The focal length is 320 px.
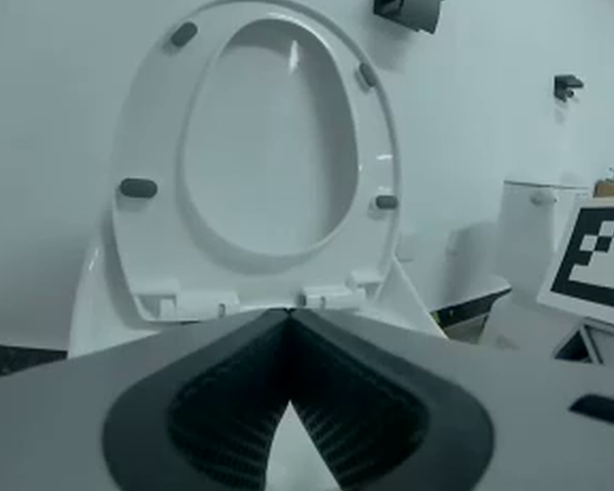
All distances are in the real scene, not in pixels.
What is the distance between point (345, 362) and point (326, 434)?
34 millimetres

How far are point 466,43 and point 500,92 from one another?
0.26 metres

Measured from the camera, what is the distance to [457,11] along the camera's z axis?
2.614 feet

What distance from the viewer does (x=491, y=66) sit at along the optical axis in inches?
36.84

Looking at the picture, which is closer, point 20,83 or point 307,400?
point 307,400

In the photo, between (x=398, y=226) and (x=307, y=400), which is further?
(x=398, y=226)

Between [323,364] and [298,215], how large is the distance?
1.066 feet

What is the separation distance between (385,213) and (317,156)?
126mm

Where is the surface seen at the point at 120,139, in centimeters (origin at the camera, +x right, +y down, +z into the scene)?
(-19.2, -10.0, 28.6)

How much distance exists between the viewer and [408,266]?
3.365ft

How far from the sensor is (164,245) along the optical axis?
1.085 feet

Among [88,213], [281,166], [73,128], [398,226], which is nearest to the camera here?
[281,166]

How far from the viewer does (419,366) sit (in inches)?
3.17

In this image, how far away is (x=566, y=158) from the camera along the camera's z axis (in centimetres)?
137.6

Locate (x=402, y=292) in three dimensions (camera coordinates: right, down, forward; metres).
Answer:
(0.133, 0.069, 0.457)

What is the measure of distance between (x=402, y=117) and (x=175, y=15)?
64.3 centimetres

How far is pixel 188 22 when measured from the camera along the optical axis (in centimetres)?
29.5

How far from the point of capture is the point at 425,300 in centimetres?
112.7

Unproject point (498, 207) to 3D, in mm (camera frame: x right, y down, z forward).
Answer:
(756, -118, 1173)

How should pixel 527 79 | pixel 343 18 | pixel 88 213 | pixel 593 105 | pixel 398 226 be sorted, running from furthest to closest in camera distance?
1. pixel 593 105
2. pixel 527 79
3. pixel 343 18
4. pixel 88 213
5. pixel 398 226

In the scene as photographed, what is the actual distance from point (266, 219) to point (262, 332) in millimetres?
298

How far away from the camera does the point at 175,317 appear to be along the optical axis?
0.34m

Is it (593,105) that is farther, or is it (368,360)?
(593,105)
